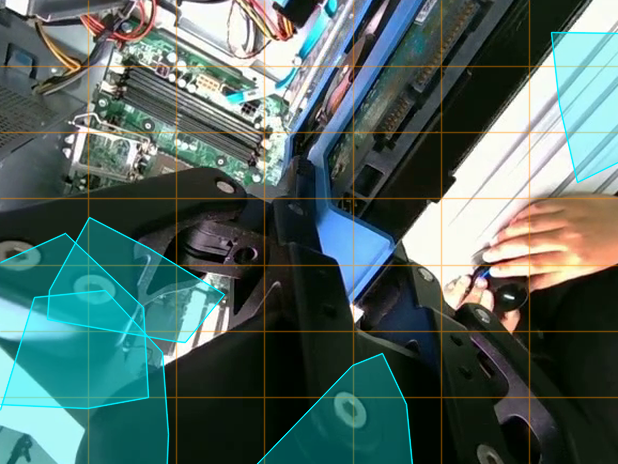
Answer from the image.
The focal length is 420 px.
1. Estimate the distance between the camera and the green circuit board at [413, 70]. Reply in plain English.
I'd say 119 mm.
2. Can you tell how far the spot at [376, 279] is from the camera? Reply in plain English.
137 mm.
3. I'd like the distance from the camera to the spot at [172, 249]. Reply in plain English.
That's 103 mm.
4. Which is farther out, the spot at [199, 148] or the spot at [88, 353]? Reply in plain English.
My answer is the spot at [199, 148].
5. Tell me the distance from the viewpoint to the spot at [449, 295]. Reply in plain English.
Somewhere near 513 mm.
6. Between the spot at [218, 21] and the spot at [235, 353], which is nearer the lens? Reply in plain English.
The closer one is the spot at [235, 353].
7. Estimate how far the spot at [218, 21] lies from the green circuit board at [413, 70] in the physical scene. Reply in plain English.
Straight line: 300 mm.
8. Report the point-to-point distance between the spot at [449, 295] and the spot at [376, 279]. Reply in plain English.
Estimated: 409 mm.
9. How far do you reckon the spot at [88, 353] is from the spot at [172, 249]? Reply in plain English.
Roughly 41 mm.
